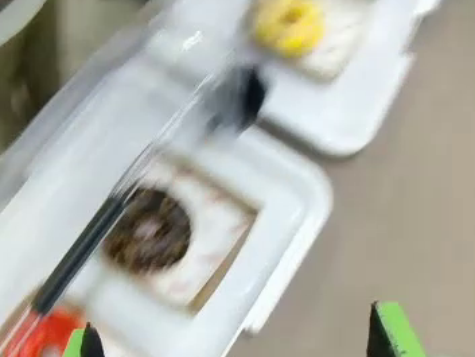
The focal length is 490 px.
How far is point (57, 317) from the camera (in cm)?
44.5
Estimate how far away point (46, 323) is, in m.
0.440
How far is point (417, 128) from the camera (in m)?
0.576
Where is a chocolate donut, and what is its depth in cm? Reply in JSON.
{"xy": [150, 237], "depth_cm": 48.3}
